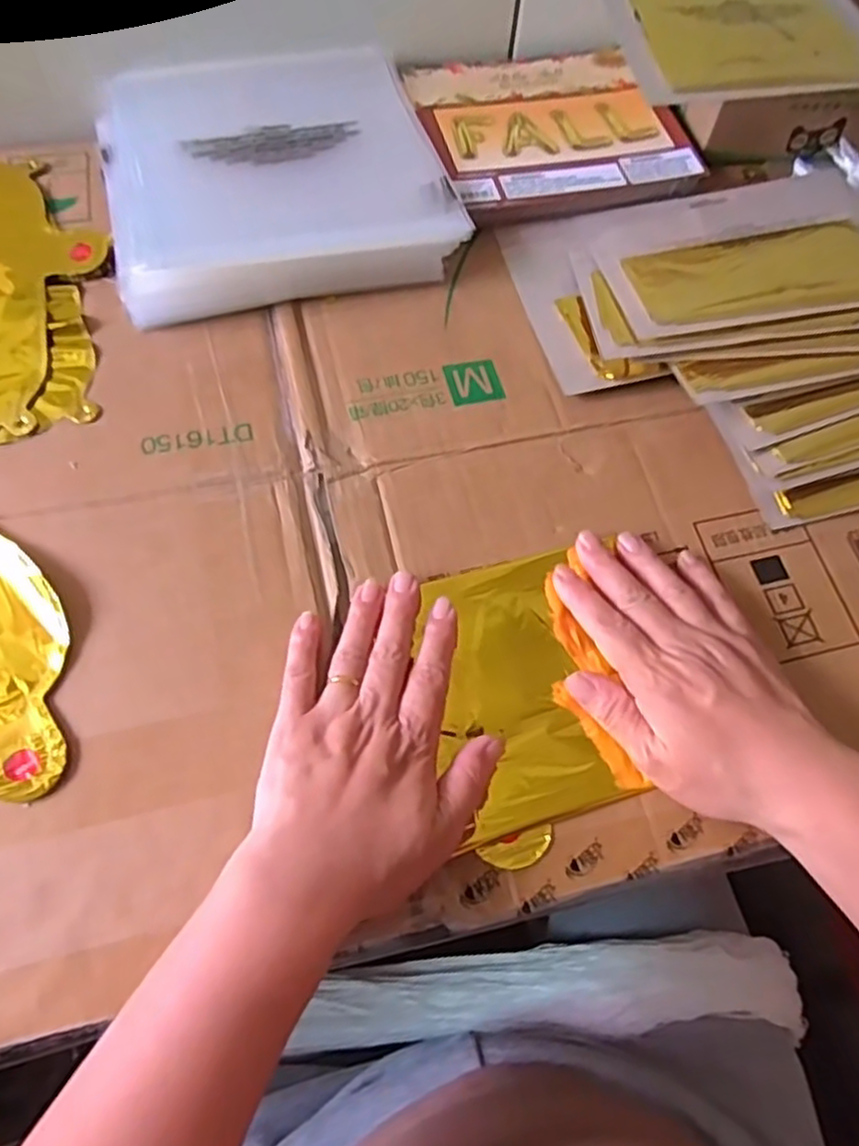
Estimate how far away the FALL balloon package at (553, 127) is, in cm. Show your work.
Opposite edges: (403, 72), (706, 172)
True size ≈ 24.1 cm
Size in the image = √((706 - 403)² + (172 - 72)²) = 319 px
Focal length ≈ 720 px
Distance from the camera = focal length × true size / size in the image = 720 × 24.1 / 319 = 54.4 cm
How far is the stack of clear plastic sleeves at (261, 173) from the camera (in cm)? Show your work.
Opposite edges: (115, 279), (471, 220)
True size ≈ 25.2 cm
Size in the image = √((471 - 115)² + (279 - 220)²) = 361 px
Distance from the camera = focal length × true size / size in the image = 720 × 25.2 / 361 = 50.3 cm
